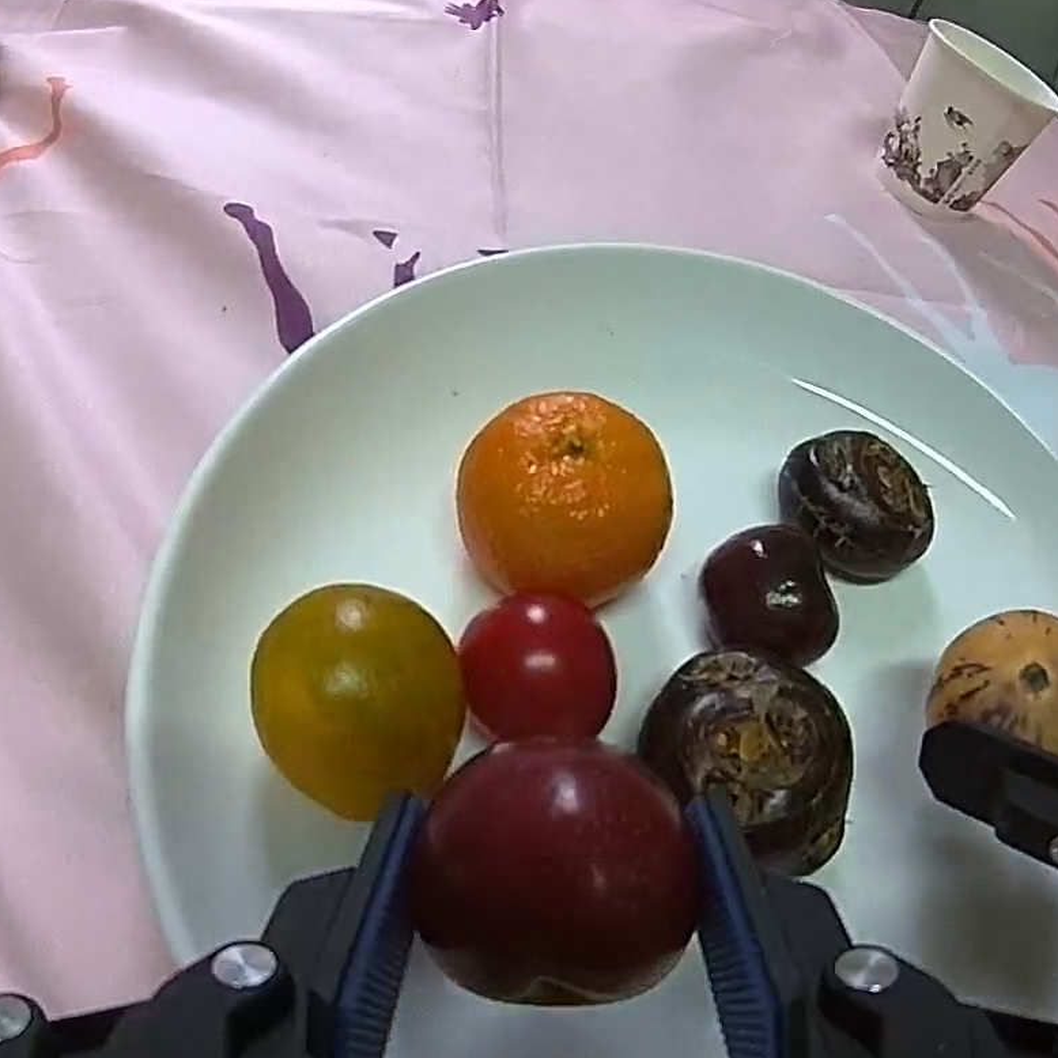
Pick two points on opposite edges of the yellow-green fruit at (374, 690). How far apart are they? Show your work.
Real size ≈ 3.8 cm
Edge pixels: (257, 739), (457, 657)
Size in the image = √((457 − 257)² + (739 − 657)²) = 216 px
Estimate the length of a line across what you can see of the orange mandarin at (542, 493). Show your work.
Real size ≈ 4.6 cm
Edge pixels: (456, 480), (673, 514)
Size in the image = √((673 − 456)² + (514 − 480)²) = 220 px
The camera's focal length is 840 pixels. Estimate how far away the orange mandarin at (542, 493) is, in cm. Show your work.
Distance from the camera = focal length × real size ÷ size in the image = 840 × 4.6 ÷ 220 = 17.6 cm
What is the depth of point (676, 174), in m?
0.304
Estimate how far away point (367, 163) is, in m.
0.272
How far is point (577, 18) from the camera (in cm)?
36.0
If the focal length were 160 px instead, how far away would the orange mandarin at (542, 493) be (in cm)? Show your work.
Distance from the camera = focal length × real size ÷ size in the image = 160 × 4.6 ÷ 220 = 3.3 cm
